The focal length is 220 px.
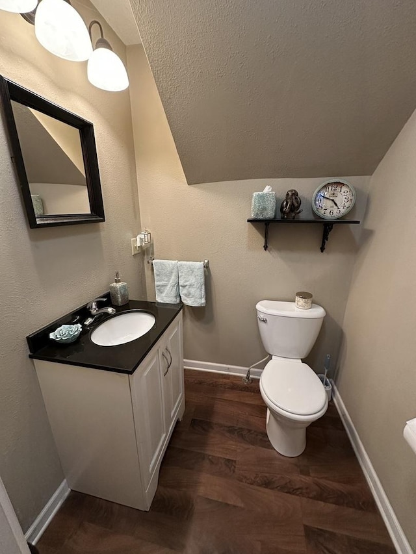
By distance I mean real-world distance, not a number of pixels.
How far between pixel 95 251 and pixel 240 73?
1169mm

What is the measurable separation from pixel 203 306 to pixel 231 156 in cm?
113

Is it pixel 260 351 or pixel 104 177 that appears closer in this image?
pixel 104 177

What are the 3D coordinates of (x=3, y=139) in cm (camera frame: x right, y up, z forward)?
(-75, 51, 80)

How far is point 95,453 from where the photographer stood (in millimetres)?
1029

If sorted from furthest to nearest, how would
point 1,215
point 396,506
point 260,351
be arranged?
point 260,351 > point 396,506 > point 1,215

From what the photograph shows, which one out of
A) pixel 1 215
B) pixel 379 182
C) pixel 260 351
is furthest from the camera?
pixel 260 351

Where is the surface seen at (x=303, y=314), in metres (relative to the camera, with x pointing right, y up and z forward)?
(0.64, -0.25, 1.46)

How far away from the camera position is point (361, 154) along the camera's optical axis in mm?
1272

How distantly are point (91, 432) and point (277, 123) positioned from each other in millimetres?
1796

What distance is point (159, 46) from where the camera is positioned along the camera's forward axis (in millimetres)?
939

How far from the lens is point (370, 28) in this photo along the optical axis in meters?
0.82

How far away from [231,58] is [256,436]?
2076 millimetres

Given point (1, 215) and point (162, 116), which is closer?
point (1, 215)

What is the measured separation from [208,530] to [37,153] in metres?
1.86

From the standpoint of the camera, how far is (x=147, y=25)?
88 centimetres

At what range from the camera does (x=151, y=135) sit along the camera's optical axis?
61.4 inches

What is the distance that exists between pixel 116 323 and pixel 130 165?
111cm

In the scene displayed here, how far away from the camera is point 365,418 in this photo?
1277mm

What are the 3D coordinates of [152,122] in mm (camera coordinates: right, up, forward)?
(-389, 1084, 1532)

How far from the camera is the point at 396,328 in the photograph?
1064 millimetres

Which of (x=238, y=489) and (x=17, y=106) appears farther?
(x=238, y=489)

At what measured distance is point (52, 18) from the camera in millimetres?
809
